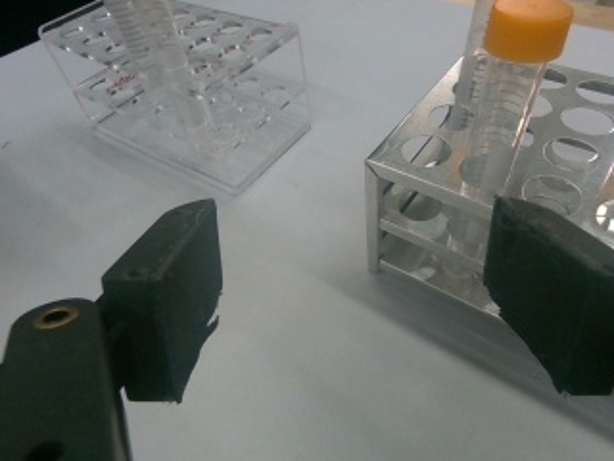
The photo places the spot at (517,43) at a depth of 11 cm.
The spot at (430,152) is at a depth of 16 cm.
The spot at (499,129) and the spot at (509,204) differ in depth, and the closer of them is the spot at (509,204).
Depth comparison of the spot at (137,387) and the spot at (33,75): the farther is the spot at (33,75).
From the lens, the spot at (323,415) is about 17 cm away.
The distance from the spot at (323,415) to the spot at (509,204) is 12 cm.
The vector from the spot at (430,152) to the spot at (137,387) has a length of 13 cm.
